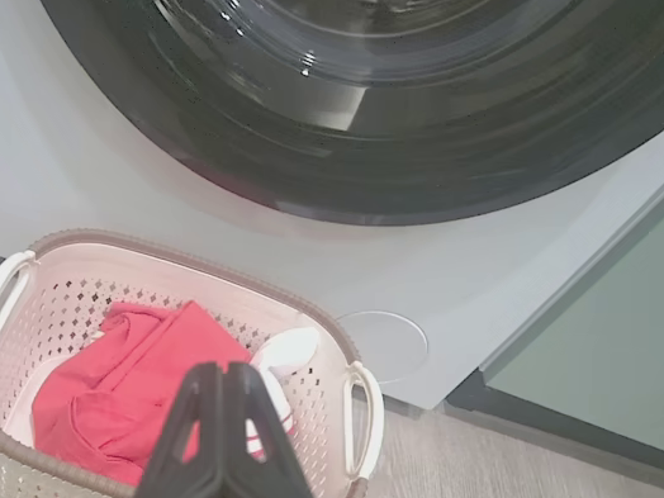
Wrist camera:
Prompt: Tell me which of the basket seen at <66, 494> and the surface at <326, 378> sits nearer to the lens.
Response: basket seen at <66, 494>

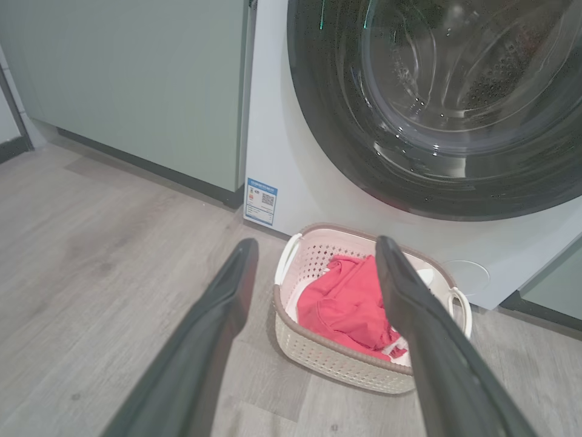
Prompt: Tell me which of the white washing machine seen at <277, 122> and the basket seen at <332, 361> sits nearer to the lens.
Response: basket

